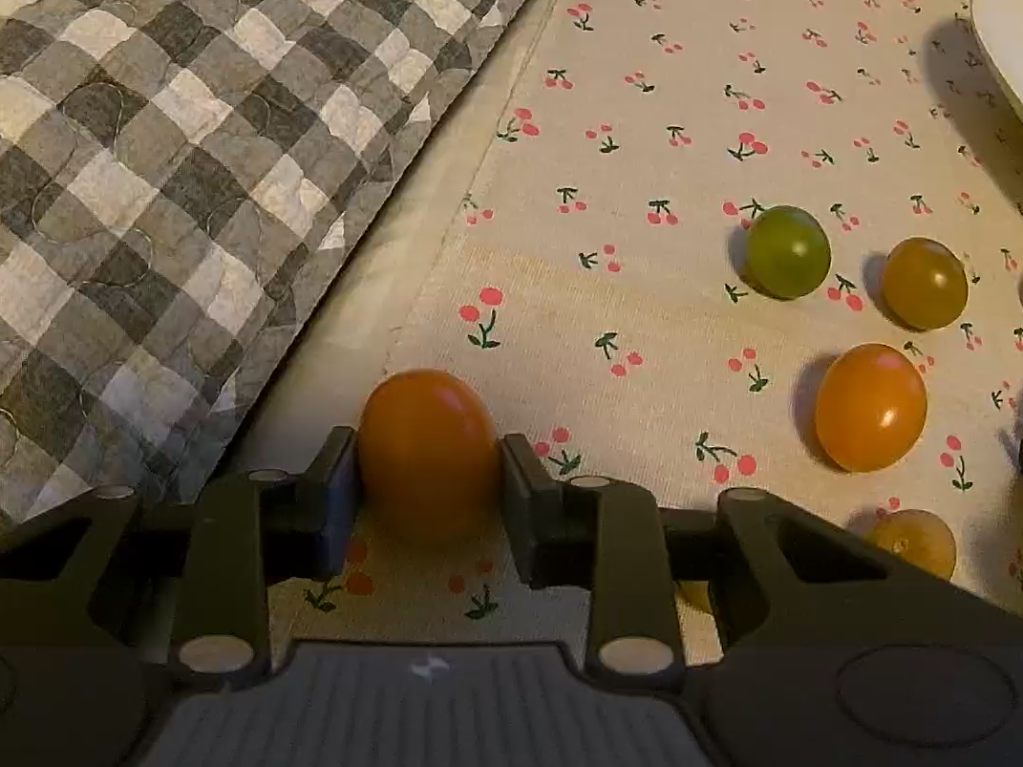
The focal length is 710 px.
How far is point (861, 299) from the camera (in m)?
0.20
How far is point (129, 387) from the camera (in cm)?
13.6
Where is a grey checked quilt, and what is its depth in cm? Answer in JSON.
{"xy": [66, 107], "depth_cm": 14.6}
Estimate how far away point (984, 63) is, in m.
0.29
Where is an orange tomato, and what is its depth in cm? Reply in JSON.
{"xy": [431, 433], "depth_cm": 13.7}
